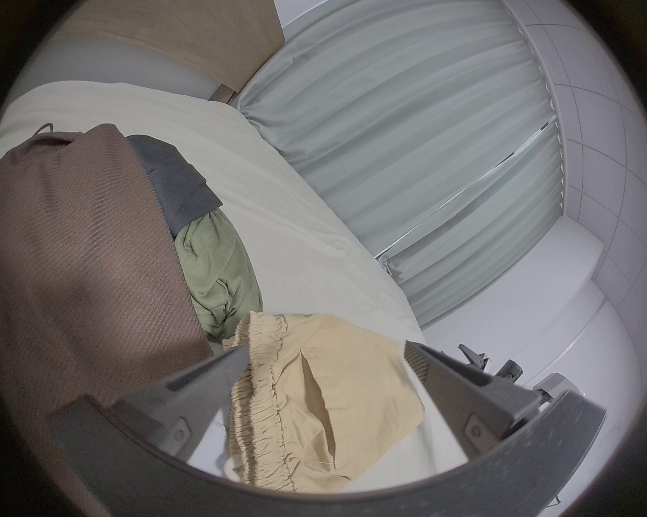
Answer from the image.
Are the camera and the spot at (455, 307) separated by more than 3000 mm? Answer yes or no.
no

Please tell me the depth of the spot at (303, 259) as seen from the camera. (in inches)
Maybe 14.5 in.

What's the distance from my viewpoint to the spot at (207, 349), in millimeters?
Maybe 102 mm.

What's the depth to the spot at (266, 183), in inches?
Around 17.7 in.

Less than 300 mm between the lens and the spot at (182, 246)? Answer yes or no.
yes

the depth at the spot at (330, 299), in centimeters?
About 36.1 cm.

